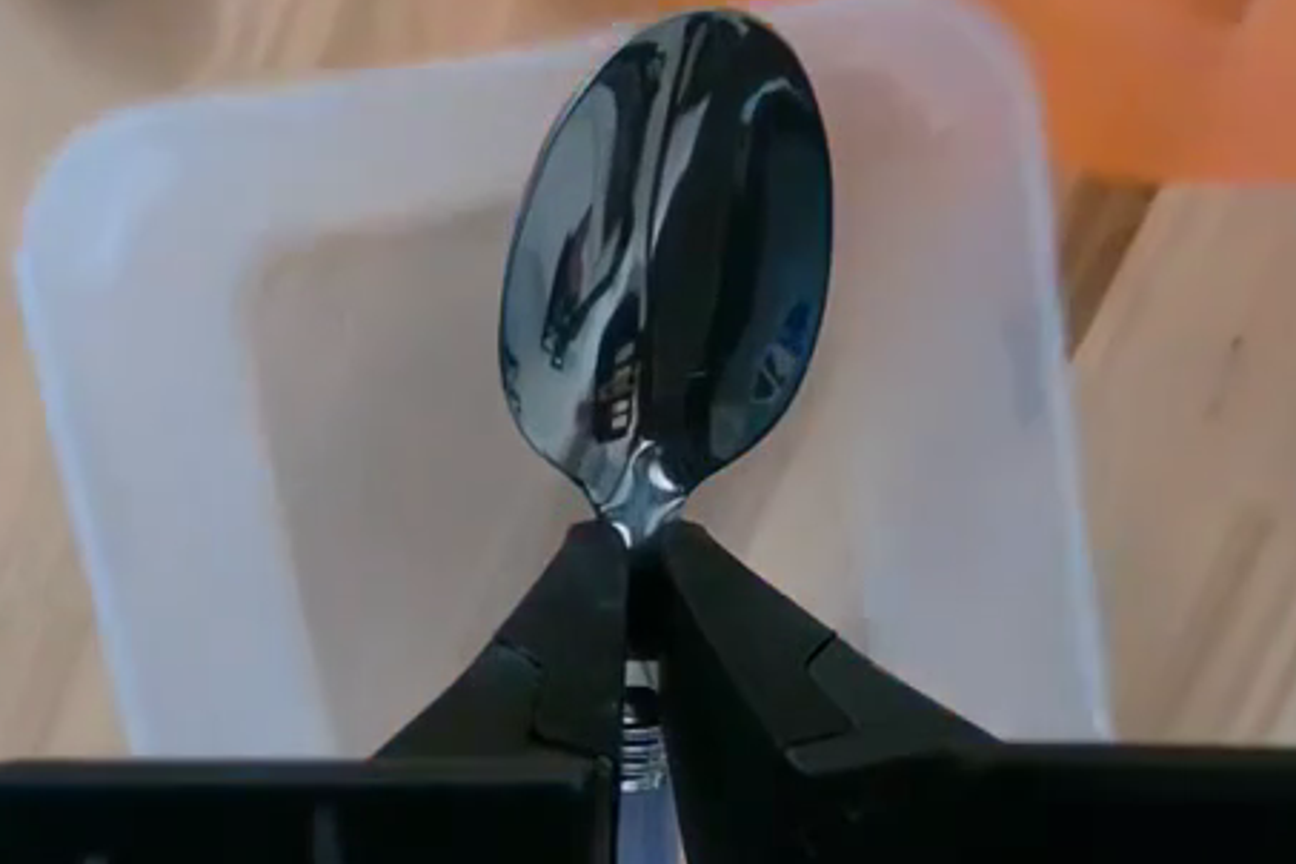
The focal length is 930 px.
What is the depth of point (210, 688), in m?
0.18
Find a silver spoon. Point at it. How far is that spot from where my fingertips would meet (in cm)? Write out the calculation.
Where the fingertips would meet: at (635, 570), depth ≈ 11.0 cm
Silver spoon: at (668, 261), depth ≈ 9.8 cm
Forward = object depth - fingertip depth = 9.8 - 11.0 = -1.2 cm
Right of the fingertips ≈ 0.2 cm
Down from the fingertips ≈ -3.5 cm
Straight-line distance = sqrt(forward^2 + right^2 + down^2) = sqrt((-1.2)^2 + 0.2^2 + (-3.5)^2) = 3.7 cm
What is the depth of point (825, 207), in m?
0.10
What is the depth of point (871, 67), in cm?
18.0
